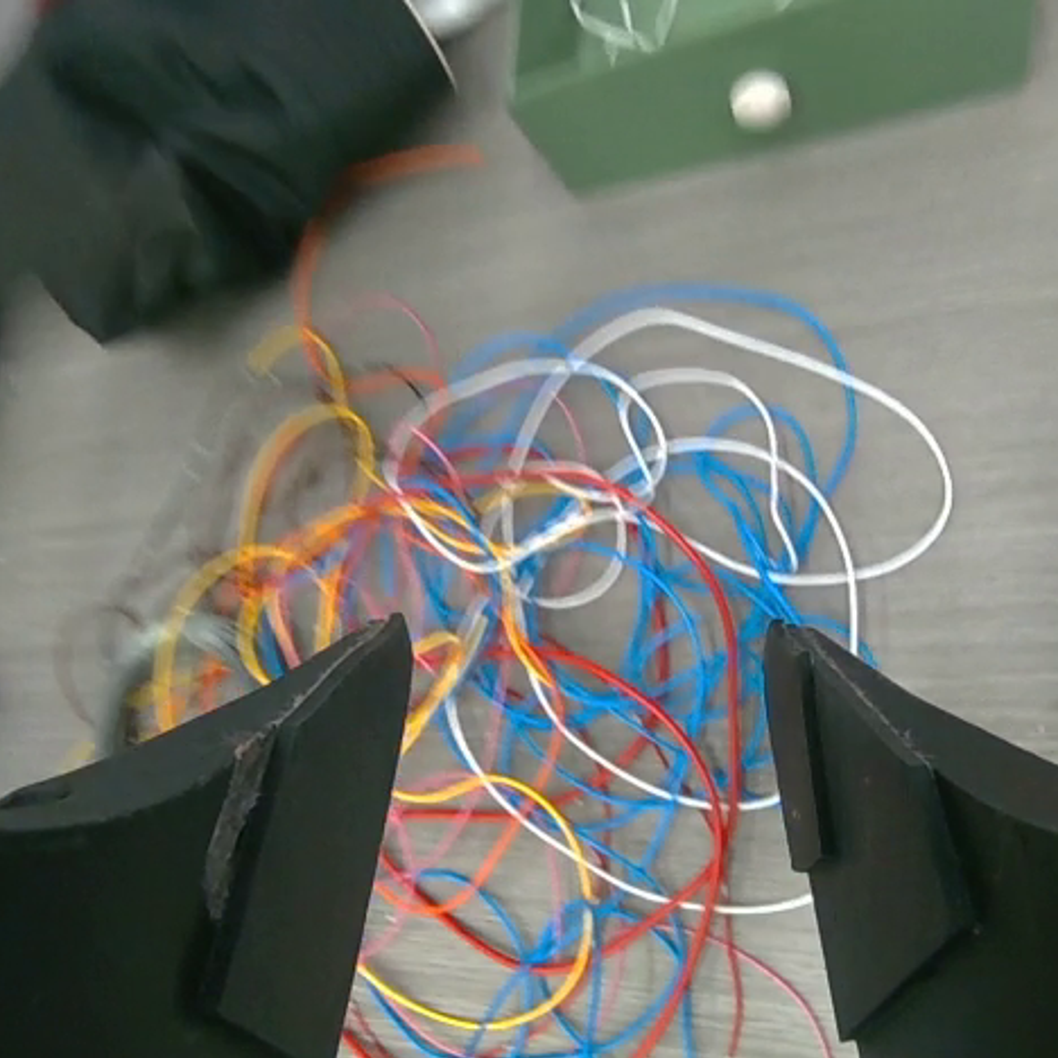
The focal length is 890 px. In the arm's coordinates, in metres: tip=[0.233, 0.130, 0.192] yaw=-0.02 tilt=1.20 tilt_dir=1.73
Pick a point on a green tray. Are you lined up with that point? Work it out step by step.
Green tray: pixel (609, 118)
Where the gripper would land if it went straight down: (811, 726)
Gap right in the image ≈ -0.052 m
Gap up in the image ≈ 0.225 m
Image right, in the arm's axes = (cos(yaw), sin(yaw)) = (cos(-0.02), sin(-0.02)) = (1.000, -0.020)
Image up, in the arm's axes = (-sin(yaw), cos(yaw)) = (0.020, 1.000)
Move = gap right × image right + gap up × image up = -0.052 × (1.000, -0.020) + 0.225 × (0.020, 1.000) = (-0.048, 0.226) m
Target = tip + move = (0.233, 0.130) + (-0.048, 0.226) = (0.185, 0.356) m
Distance to move = √((-0.048)² + 0.226²) = 0.231 m
Lined up (within 0.02 m)? 0.231 ≥ 0.02, so no
